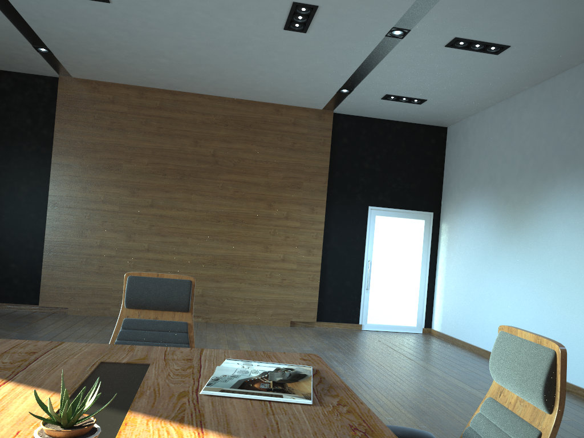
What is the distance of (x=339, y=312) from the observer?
8.75 metres

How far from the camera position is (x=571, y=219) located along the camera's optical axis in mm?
5750

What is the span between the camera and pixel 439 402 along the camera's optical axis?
4.71 meters

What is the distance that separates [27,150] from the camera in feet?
26.0

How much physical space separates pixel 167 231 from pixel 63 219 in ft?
5.29

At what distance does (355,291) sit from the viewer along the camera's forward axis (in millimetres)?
8788

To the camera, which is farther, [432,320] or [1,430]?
[432,320]

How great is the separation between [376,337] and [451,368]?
193 centimetres

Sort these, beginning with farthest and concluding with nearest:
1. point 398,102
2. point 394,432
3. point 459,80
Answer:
1. point 398,102
2. point 459,80
3. point 394,432

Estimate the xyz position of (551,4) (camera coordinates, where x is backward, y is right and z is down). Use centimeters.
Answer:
(-456, 234, -215)

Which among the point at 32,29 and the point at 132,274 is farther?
the point at 32,29

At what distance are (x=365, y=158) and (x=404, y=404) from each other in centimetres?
516

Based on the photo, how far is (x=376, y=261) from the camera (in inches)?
350

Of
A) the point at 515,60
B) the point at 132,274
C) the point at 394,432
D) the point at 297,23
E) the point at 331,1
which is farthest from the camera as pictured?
the point at 515,60

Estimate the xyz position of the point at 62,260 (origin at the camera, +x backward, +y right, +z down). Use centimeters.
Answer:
(-791, -359, 29)

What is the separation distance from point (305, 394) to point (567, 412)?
13.2ft

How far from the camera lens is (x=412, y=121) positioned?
8885mm

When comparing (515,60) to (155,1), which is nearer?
(155,1)

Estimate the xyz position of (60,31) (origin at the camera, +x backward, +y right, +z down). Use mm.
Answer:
(-6112, -2798, -2556)

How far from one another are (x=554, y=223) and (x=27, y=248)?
7527 mm

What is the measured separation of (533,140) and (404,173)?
2.63 m

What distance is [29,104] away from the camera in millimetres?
7927

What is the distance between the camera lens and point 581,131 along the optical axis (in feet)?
18.7
